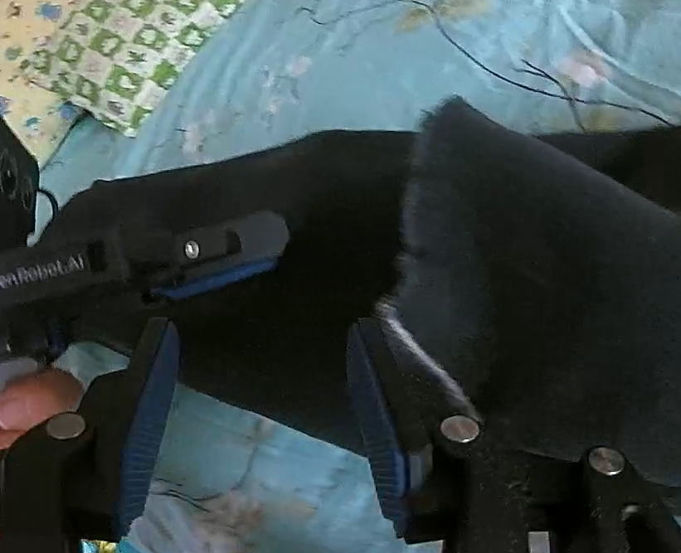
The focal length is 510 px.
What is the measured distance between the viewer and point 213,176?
331 mm

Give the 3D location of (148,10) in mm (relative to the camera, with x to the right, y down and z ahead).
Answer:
(-242, -340, 560)

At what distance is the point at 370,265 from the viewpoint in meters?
0.220

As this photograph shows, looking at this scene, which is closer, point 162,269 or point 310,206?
point 162,269

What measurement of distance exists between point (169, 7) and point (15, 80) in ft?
0.793

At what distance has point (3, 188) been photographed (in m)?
0.193

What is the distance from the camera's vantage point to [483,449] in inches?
3.04

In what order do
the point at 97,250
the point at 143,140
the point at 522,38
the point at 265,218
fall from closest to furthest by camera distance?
the point at 97,250
the point at 265,218
the point at 522,38
the point at 143,140

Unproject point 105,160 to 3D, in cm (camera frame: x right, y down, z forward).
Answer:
(-28.6, -13.8, 56.8)

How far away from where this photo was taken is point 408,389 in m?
0.092

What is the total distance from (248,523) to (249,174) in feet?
0.668

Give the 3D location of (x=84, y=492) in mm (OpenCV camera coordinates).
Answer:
(-36, 33, 64)

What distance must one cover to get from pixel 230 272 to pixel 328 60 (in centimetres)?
25.4

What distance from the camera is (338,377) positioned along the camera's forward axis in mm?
201

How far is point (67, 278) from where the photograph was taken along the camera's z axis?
135 mm

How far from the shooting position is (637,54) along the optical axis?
20.0 cm

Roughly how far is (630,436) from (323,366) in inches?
4.93

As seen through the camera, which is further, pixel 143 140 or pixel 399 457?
pixel 143 140

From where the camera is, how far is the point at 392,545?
0.158m

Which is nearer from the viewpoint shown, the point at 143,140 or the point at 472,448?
the point at 472,448

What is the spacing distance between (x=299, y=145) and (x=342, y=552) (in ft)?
0.726

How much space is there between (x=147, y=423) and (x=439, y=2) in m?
0.347

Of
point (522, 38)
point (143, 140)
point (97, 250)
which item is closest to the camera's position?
point (97, 250)
